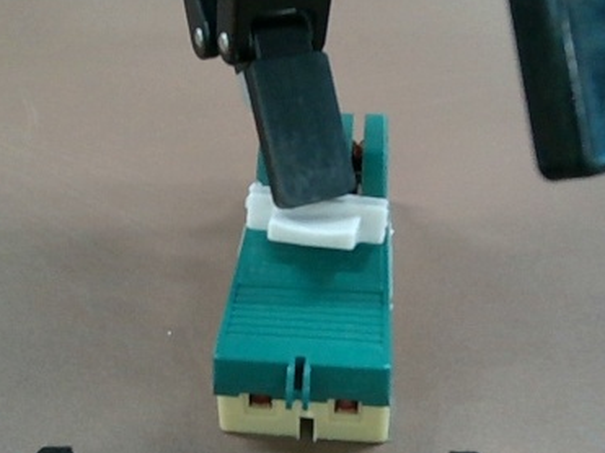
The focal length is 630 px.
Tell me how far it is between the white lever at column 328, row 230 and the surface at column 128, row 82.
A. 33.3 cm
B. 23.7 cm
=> B
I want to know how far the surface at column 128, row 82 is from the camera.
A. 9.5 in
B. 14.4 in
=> B
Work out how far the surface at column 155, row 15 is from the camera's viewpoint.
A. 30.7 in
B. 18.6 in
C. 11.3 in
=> B
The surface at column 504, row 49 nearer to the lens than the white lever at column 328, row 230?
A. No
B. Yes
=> A
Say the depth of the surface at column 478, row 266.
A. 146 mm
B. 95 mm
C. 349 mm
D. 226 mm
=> D
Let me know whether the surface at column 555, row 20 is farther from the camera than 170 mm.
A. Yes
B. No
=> B
